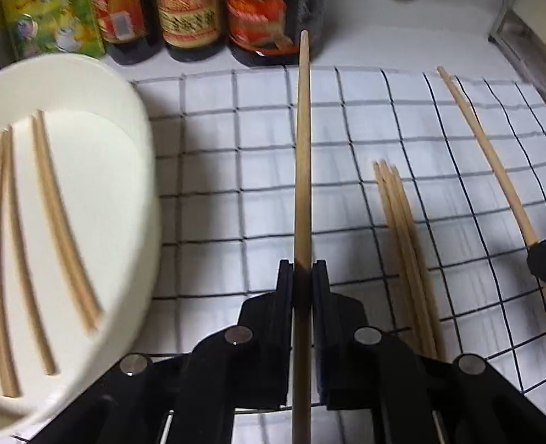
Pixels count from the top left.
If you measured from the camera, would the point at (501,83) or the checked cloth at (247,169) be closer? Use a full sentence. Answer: Comparing the point at (501,83) with the checked cloth at (247,169), the nearer to the camera is the checked cloth at (247,169).
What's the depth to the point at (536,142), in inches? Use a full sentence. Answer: Along the camera's viewing axis, the point at (536,142) is 10.6 in out.
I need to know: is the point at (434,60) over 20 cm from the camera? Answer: yep
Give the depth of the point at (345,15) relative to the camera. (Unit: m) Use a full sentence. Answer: The camera sees the point at (345,15) at a depth of 0.349 m.
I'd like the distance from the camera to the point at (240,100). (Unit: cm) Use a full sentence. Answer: The range from the camera to the point at (240,100) is 27.6 cm.
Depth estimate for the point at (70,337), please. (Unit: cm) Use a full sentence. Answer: The distance from the camera to the point at (70,337) is 17.5 cm.
